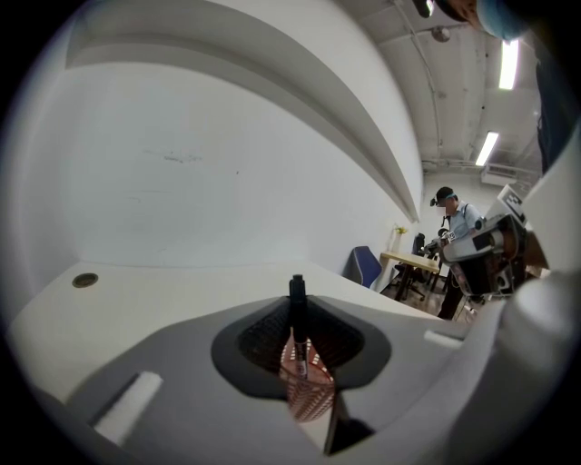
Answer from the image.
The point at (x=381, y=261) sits 1.345 m from the camera.
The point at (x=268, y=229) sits 0.456 m from the camera.
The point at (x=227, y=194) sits 0.356 m from the camera.
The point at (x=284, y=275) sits 0.420 m from the camera.
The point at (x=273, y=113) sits 0.382 m from the camera.
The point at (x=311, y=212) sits 0.567 m from the camera.
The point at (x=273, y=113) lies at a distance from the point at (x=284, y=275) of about 0.547 m.
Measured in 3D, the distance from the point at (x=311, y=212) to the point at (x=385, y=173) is 0.964 m.
